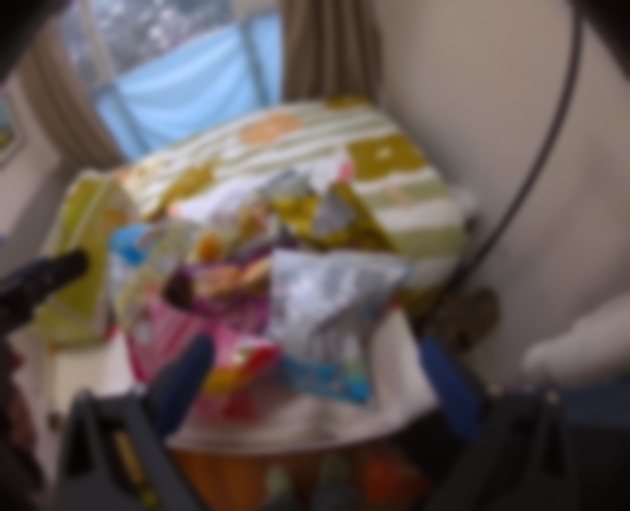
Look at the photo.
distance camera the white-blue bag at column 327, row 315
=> 5.8 inches
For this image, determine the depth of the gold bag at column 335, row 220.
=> 6.8 inches
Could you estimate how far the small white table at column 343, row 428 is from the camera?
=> 6.4 inches
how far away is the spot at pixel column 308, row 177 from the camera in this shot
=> 9.5 inches
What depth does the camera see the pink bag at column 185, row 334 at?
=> 6.1 inches
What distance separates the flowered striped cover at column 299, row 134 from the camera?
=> 30.6 inches
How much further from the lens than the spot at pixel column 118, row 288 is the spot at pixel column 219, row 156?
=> 25.9 inches
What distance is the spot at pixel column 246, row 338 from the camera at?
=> 5.9 inches
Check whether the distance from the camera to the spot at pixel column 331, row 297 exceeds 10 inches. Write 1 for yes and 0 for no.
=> 0
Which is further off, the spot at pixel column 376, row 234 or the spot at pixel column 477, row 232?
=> The spot at pixel column 477, row 232
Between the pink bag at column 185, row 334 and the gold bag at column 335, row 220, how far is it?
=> 5.5 inches
